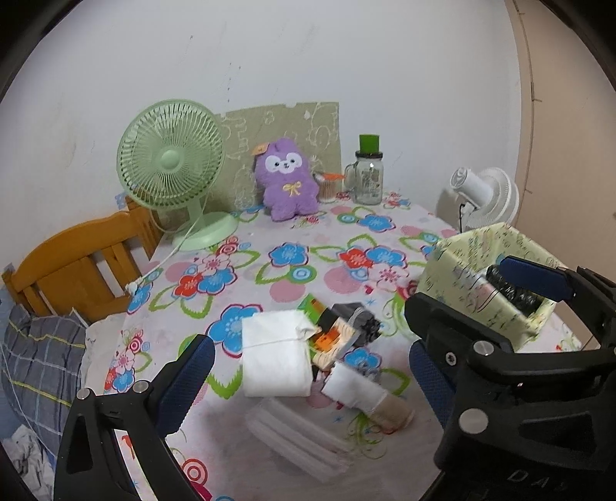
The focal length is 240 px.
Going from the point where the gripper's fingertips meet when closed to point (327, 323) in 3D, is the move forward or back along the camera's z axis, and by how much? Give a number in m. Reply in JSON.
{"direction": "forward", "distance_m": 0.108}

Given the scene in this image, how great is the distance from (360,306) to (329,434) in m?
0.148

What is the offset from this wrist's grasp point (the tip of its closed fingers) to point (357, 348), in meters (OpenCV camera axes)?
(0.055, 0.057, 0.131)

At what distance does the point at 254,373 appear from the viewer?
0.215 meters

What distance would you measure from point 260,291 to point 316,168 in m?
0.446

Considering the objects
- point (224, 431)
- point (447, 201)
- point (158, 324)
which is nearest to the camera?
point (224, 431)

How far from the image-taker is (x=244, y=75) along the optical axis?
17.18 inches

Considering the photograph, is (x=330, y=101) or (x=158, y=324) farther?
(x=330, y=101)

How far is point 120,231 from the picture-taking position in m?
0.508

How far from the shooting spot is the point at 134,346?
0.264 m

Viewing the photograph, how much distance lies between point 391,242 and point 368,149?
10.07 inches

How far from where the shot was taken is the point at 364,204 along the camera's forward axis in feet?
1.967

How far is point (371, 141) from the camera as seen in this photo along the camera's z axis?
0.506 meters

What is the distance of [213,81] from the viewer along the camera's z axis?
42.0 cm

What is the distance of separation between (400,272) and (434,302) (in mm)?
297

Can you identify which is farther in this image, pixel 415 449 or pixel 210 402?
pixel 210 402

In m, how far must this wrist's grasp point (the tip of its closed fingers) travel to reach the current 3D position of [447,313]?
0.077

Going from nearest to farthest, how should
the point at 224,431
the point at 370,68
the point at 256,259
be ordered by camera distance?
the point at 224,431, the point at 256,259, the point at 370,68

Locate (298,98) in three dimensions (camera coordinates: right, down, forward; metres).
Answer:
(-0.032, -0.455, 0.515)

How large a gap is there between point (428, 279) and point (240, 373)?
0.824ft

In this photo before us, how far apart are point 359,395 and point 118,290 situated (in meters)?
0.818

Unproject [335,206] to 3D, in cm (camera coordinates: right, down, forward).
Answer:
(6.4, -16.2, 59.9)

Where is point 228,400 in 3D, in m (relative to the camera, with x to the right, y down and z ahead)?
(-0.088, 0.140, 0.214)

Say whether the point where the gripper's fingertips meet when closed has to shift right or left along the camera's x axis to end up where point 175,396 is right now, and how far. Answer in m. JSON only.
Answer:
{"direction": "left", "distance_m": 0.051}

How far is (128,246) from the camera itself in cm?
56.2

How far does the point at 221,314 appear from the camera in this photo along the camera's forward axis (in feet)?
1.047

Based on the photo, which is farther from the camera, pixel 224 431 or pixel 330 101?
pixel 330 101
